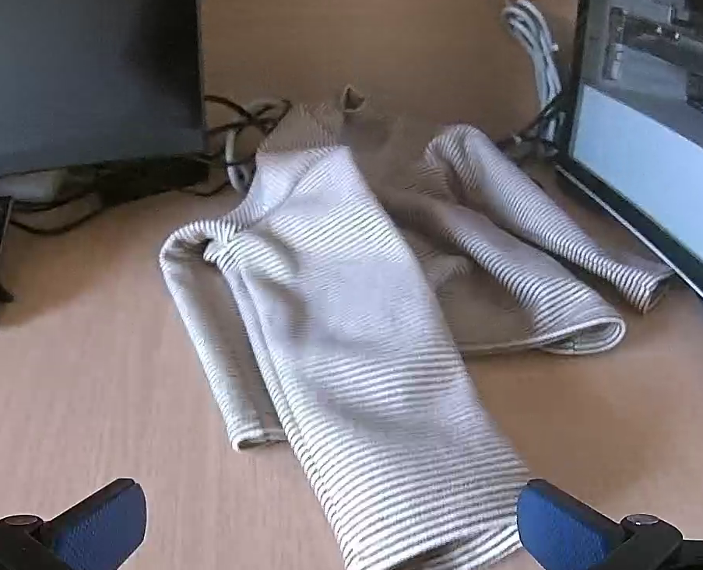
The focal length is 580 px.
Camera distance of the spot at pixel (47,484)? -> 0.234 m
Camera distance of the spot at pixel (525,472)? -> 0.235 m
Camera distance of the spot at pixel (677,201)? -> 0.399 m
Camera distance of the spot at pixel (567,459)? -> 0.277 m
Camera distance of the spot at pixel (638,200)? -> 0.442 m
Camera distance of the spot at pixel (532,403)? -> 0.311 m
